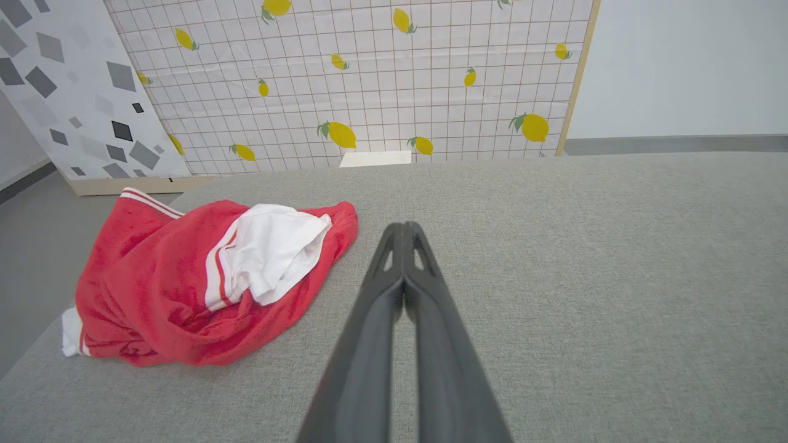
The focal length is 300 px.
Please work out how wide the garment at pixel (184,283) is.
about 19.5 cm
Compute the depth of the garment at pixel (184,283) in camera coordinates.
about 20.9 cm
